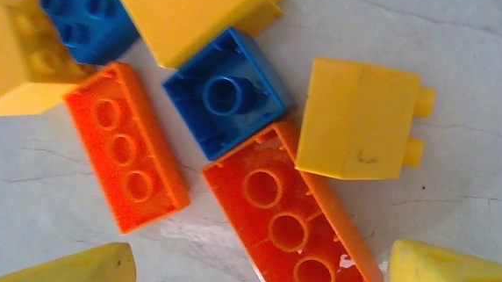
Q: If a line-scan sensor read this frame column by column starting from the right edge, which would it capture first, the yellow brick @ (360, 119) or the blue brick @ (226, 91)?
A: the yellow brick
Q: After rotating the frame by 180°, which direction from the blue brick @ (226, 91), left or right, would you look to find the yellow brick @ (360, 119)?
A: left
